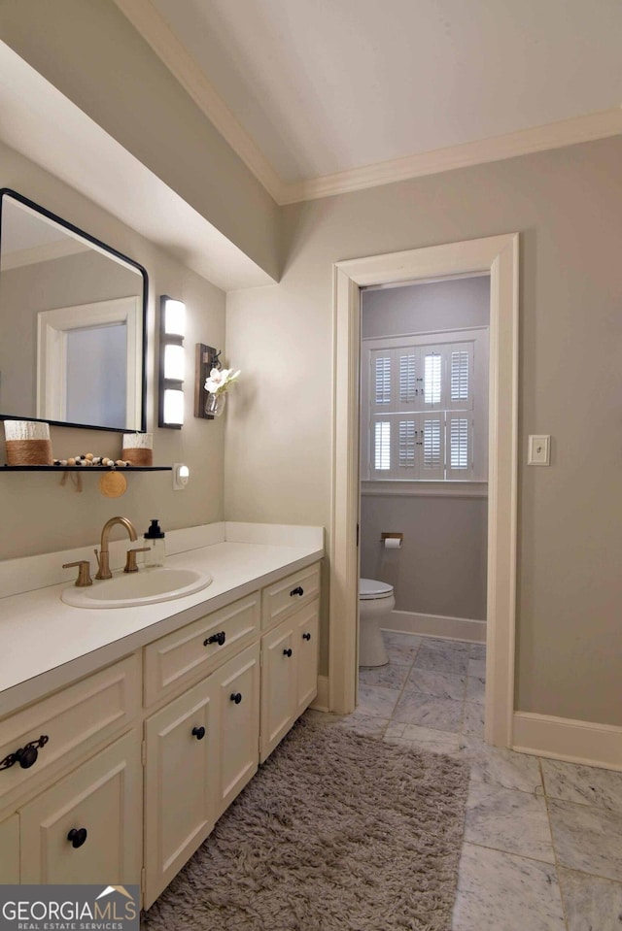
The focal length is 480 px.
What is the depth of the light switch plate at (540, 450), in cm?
202.1
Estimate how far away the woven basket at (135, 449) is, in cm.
184.0
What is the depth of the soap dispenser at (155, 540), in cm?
179.4
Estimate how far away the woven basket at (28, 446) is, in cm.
138.0
